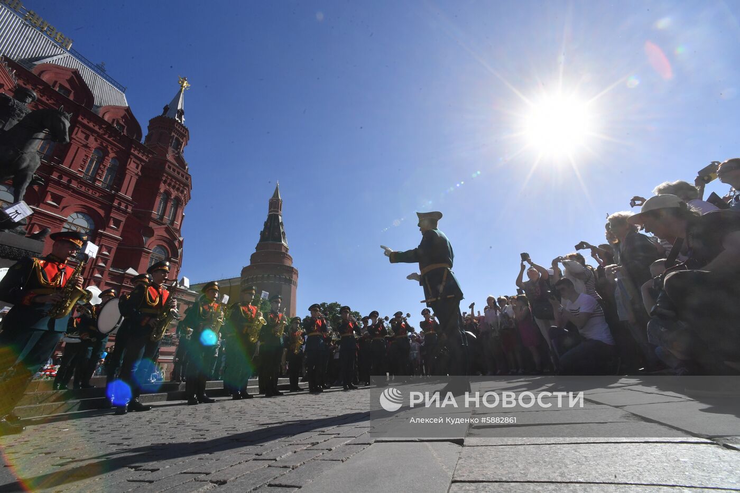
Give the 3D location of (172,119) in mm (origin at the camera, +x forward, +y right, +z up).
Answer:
(36438, -20761, 13341)

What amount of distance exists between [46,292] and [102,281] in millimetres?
25209

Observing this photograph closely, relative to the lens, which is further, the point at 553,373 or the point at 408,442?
the point at 553,373

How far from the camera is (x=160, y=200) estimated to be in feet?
105

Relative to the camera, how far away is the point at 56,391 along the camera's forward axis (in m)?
4.57

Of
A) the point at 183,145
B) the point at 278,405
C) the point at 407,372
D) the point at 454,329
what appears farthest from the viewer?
the point at 183,145

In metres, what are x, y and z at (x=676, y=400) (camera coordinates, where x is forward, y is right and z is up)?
(2.04, 1.81, -0.91)

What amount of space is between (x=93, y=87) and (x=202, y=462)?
41.4 meters

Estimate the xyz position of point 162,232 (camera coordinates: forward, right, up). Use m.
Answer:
(30.69, -18.42, 1.22)

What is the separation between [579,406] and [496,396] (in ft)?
3.27

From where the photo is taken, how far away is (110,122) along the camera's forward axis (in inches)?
1123

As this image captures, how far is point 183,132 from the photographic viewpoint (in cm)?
3712

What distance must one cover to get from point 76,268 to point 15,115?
3.36 m

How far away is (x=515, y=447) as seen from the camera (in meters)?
1.34

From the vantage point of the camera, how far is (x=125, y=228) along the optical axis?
92.6ft

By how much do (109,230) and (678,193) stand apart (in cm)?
3115

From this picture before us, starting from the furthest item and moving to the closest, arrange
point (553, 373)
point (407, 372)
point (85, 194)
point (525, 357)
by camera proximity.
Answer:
point (85, 194) > point (407, 372) > point (525, 357) > point (553, 373)

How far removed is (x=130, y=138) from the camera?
93.5 feet

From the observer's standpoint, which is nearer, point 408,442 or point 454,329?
point 408,442

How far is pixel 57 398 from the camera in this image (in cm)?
451

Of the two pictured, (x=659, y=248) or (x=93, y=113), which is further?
(x=93, y=113)

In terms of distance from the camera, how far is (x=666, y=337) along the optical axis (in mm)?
2555

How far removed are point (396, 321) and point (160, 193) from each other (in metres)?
30.4
